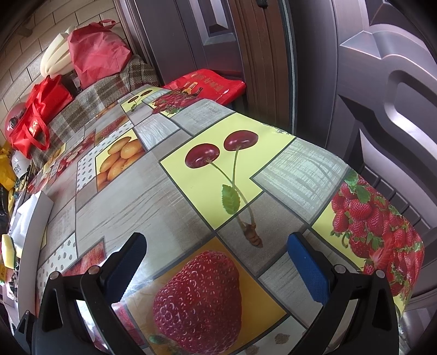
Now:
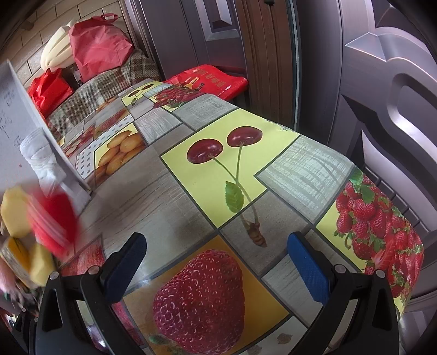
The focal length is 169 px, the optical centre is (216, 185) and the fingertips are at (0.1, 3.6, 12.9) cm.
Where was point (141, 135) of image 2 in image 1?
[140, 141]
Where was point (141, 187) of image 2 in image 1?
[141, 192]
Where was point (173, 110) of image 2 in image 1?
[172, 116]
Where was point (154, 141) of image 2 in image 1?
[153, 147]
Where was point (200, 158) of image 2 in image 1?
[197, 163]
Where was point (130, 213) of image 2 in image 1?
[130, 217]
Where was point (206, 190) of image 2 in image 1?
[203, 193]
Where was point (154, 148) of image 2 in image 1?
[154, 154]
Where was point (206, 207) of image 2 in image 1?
[203, 210]
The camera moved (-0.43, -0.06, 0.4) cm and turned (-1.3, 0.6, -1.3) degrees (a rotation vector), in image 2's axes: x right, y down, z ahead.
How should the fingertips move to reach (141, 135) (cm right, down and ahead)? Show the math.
Match in image 1: (140, 141)
Lens distortion: too large to triangulate
Depth by eye: about 23.9 cm
Right of the camera: about -11.9 cm
Down from the camera: about -7.8 cm
Offset = (right, down, depth) - fingertips = (-11.9, -7.8, 23.9) - (0.1, 3.6, 12.9) = (-12.0, -11.4, 11.0) cm
Between the fingers? no
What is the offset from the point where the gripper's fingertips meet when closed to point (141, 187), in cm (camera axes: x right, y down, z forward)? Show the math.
Match in image 1: (141, 192)
Lens distortion: small
With the camera's turn undone = (141, 192) rotated by (1.3, -0.6, 1.3) degrees = (139, 186)
Parallax in x = 139 - 141 = -2 px, too small to triangulate
Depth by eye: about 17.2 cm
Right of the camera: about -8.2 cm
Down from the camera: about 0.3 cm
Offset = (right, down, depth) - fingertips = (-8.2, 0.3, 17.2) - (0.1, 3.6, 12.9) = (-8.3, -3.3, 4.3) cm
Between the fingers? no
